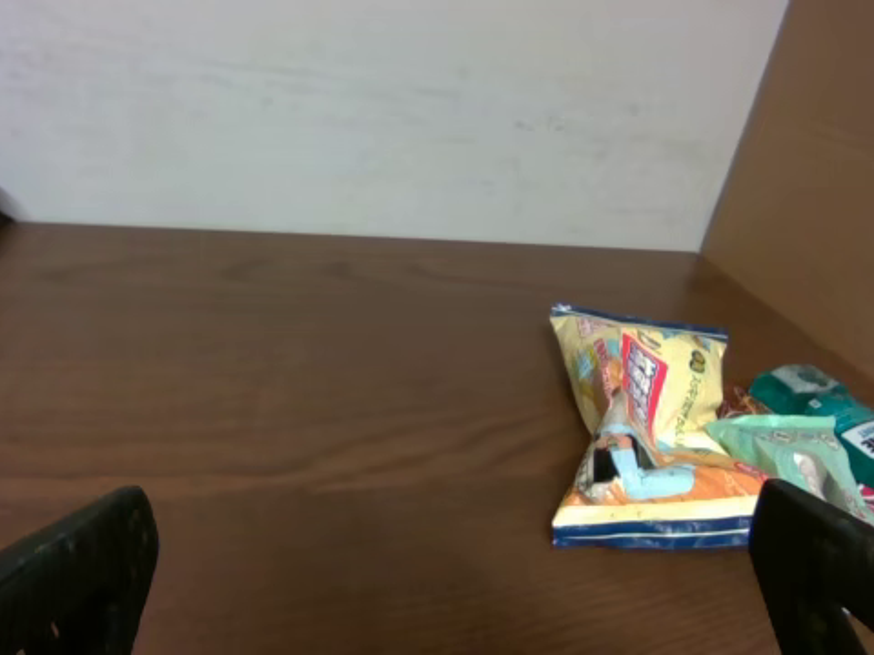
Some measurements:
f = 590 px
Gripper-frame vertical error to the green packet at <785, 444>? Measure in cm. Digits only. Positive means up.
-13.8

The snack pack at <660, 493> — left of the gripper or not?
no

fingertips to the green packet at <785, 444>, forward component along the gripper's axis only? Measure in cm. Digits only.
21.6

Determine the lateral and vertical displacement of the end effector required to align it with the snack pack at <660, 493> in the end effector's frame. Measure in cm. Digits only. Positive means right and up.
10.9, -13.1

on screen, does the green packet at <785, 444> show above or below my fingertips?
above

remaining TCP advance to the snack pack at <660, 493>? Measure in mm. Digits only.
166

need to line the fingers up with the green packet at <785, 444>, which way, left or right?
right

